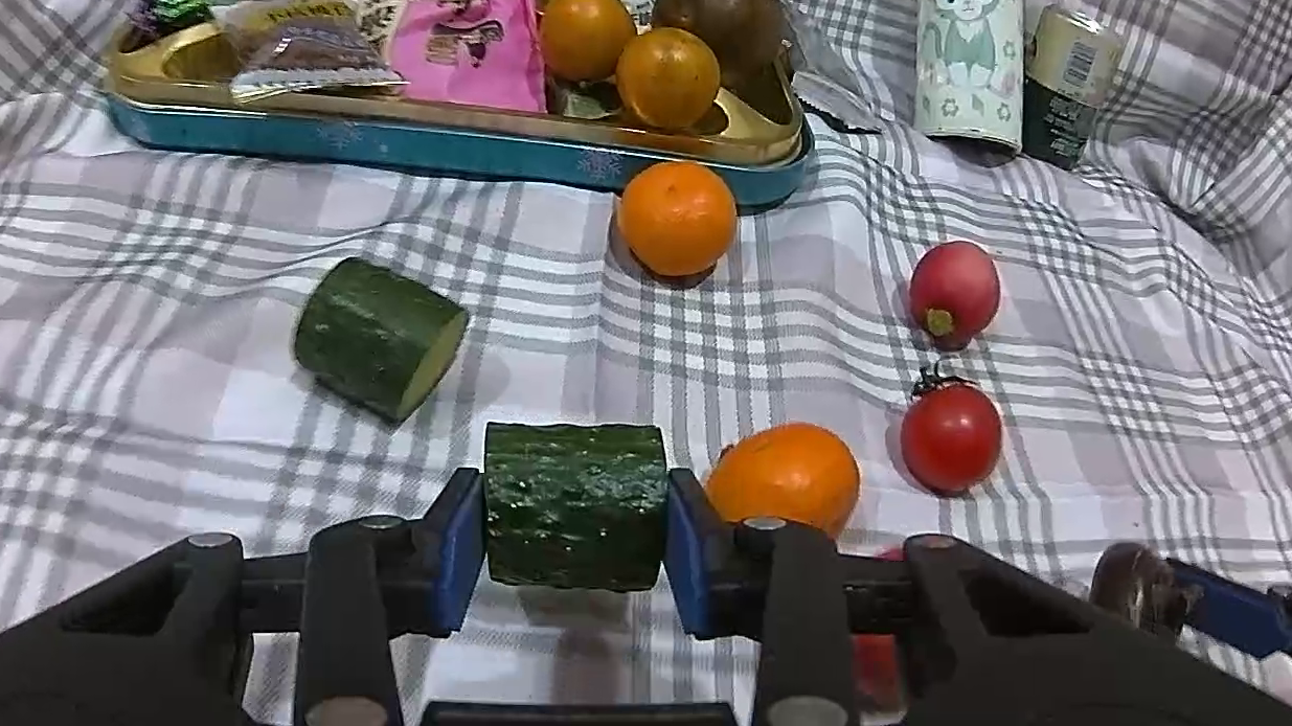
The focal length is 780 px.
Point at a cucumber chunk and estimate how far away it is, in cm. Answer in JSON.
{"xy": [575, 507], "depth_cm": 13.4}
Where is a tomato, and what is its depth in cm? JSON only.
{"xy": [951, 437], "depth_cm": 21.5}
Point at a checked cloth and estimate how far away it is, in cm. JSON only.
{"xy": [49, 273], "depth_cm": 22.4}
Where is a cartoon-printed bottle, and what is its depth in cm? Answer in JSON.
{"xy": [971, 20], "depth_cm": 36.4}
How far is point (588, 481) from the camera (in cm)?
13.6
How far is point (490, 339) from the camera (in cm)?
24.2
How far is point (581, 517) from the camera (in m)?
0.135
